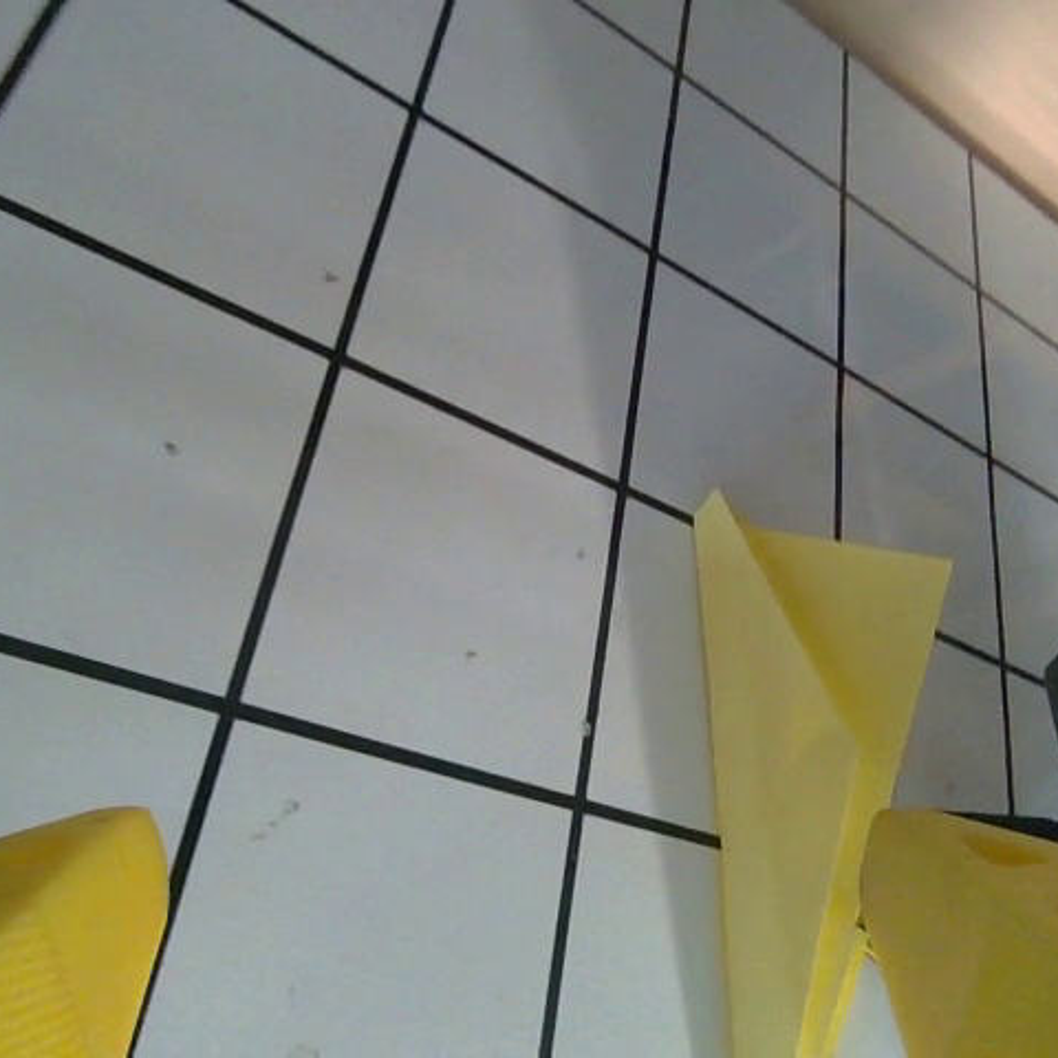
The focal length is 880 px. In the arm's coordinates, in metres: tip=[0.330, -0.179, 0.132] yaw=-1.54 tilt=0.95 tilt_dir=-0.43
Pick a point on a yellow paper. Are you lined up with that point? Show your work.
Yellow paper: at (818, 627)
Where the gripper would land if it went straight down: (215, 854)
Error right in the picture ≈ 0.159 m
Error up in the picture ≈ 0.064 m
Picture right, in the arm's axes = (cos(yaw), sin(yaw)) = (cos(-1.54), sin(-1.54)) = (0.031, -1.000)
Picture up, in the arm's axes = (-sin(yaw), cos(yaw)) = (1.000, 0.031)
Move = error right · picture right + error up · picture up = 0.159 · (0.031, -1.000) + 0.064 · (1.000, 0.031) = (0.069, -0.157) m
Target = tip + move = (0.330, -0.179) + (0.069, -0.157) = (0.399, -0.336) m
Length of the move = √(0.069² + (-0.157)²) = 0.171 m
Lined up (within 0.02 m)? 0.171 ≥ 0.02, so no
